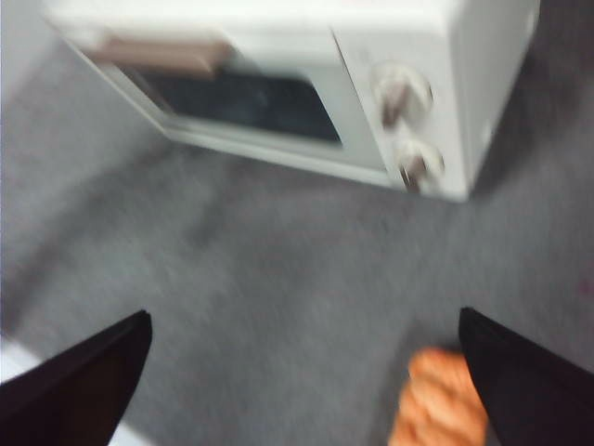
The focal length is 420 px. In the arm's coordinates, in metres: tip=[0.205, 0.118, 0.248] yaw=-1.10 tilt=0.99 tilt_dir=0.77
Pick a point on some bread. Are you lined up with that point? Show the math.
Bread: pixel (442, 403)
Spot straight below the gripper: (422, 412)
Gap right in the image ≈ 0.013 m
Gap up in the image ≈ 0.004 m
Image right, in the arm's axes = (cos(yaw), sin(yaw)) = (cos(-1.10), sin(-1.10)) = (0.454, -0.891)
Image up, in the arm's axes = (-sin(yaw), cos(yaw)) = (0.891, 0.454)
Move = gap right * image right + gap up * image up = 0.013 * (0.454, -0.891) + 0.004 * (0.891, 0.454) = (0.009, -0.010) m
Target = tip + move = (0.205, 0.118) + (0.009, -0.010) = (0.214, 0.108) m
Length of the move = sqrt(0.009^2 + (-0.010)^2) = 0.013 m
Lined up (within 0.02 m)? 0.013 < 0.02, so yes
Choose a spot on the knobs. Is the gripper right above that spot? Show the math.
Knobs: pixel (405, 93)
Spot straight below the gripper: (422, 412)
Gap right in the image ≈ 0.033 m, ignoring height (the point only appears left of the landing spot because of the viewpoint)
Gap up in the image ≈ 0.151 m
Image right, in the arm's axes = (cos(yaw), sin(yaw)) = (cos(-1.10), sin(-1.10)) = (0.454, -0.891)
Image up, in the arm's axes = (-sin(yaw), cos(yaw)) = (0.891, 0.454)
Move = gap right * image right + gap up * image up = 0.033 * (0.454, -0.891) + 0.151 * (0.891, 0.454) = (0.150, 0.039) m
Target = tip + move = (0.205, 0.118) + (0.150, 0.039) = (0.355, 0.157) m
Length of the move = sqrt(0.150^2 + 0.039^2) = 0.155 m
Lined up (within 0.02 m)? 0.155 >= 0.02, so no
